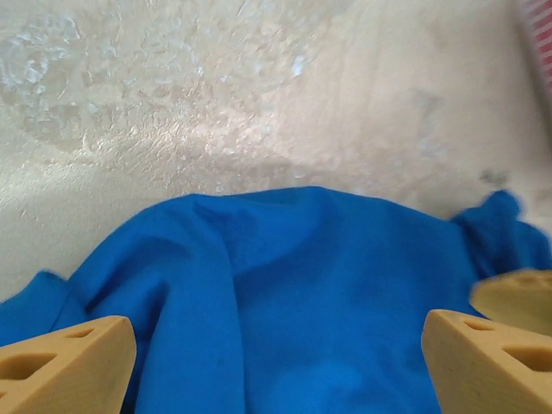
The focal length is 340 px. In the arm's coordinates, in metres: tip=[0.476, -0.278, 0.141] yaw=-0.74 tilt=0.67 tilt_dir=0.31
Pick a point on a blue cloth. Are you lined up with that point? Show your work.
Blue cloth: pixel (280, 301)
Spot straight below the gripper: (224, 295)
Gap right in the image ≈ 0.033 m
Gap up in the image ≈ -0.006 m
Image right, in the arm's axes = (cos(yaw), sin(yaw)) = (cos(-0.74), sin(-0.74)) = (0.738, -0.674)
Image up, in the arm's axes = (-sin(yaw), cos(yaw)) = (0.674, 0.738)
Move = gap right * image right + gap up * image up = 0.033 * (0.738, -0.674) + (-0.006) * (0.674, 0.738) = (0.020, -0.027) m
New position = tip + move = (0.476, -0.278) + (0.020, -0.027) = (0.496, -0.305) m
Length of the move = sqrt(0.020^2 + (-0.027)^2) = 0.034 m
Lined up (within 0.02 m)? 0.034 >= 0.02, so no
